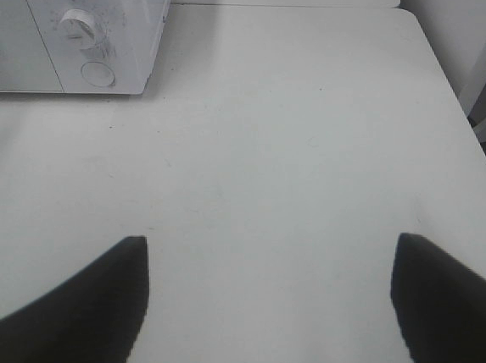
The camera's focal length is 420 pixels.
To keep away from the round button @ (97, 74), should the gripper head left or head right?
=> Right.
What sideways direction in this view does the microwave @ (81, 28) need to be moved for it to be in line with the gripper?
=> Right.
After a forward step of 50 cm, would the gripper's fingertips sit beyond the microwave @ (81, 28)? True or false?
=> True.
